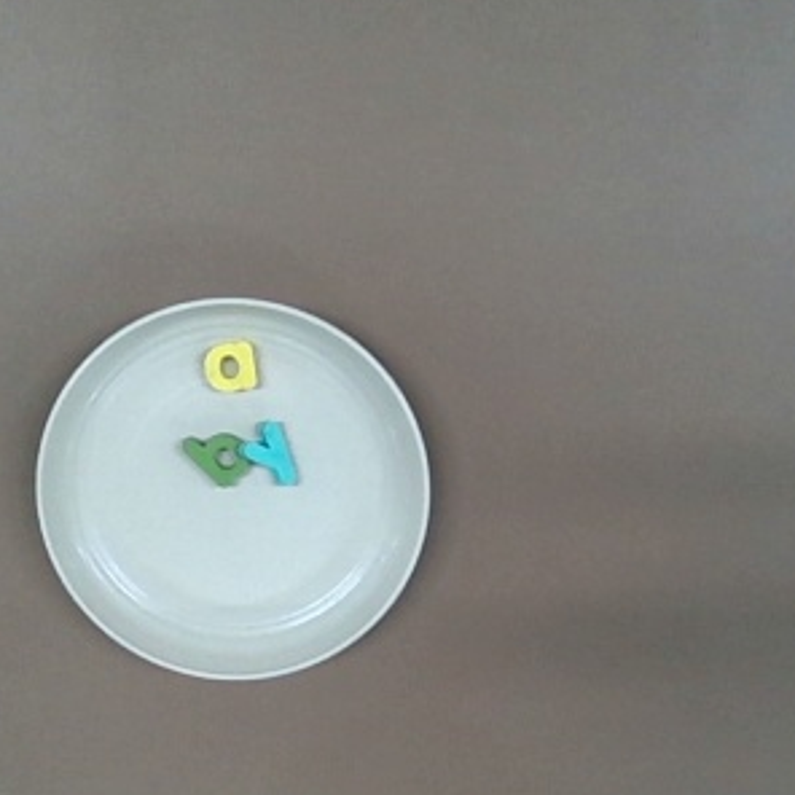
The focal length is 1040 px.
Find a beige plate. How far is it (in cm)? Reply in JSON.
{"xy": [159, 573], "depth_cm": 55.6}
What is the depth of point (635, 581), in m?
0.565
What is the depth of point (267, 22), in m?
0.489
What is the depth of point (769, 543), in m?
0.560
